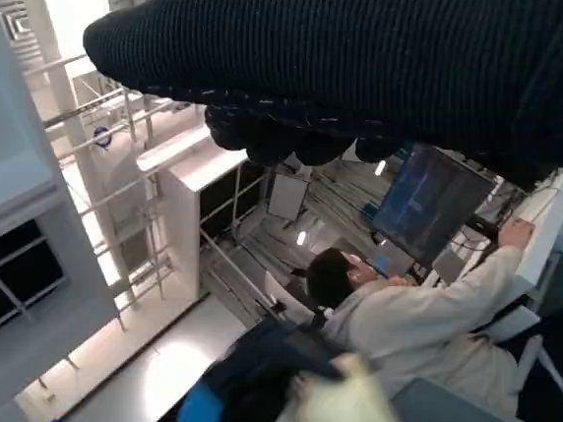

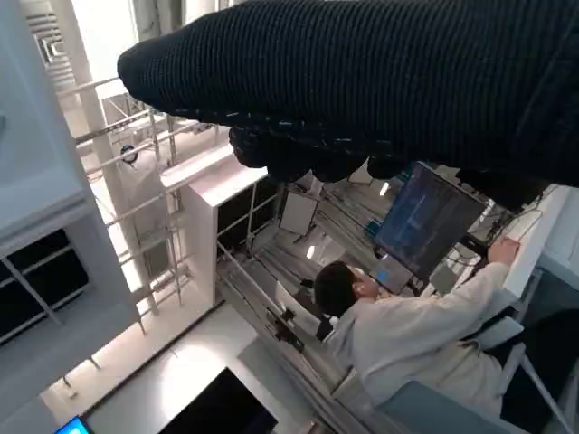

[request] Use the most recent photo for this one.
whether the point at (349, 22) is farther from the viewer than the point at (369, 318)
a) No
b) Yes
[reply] a)
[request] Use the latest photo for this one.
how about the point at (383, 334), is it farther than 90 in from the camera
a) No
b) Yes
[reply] a)
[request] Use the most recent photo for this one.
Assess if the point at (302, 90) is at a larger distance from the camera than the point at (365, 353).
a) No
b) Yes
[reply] a)
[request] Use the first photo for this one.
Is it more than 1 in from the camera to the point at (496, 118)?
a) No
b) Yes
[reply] b)
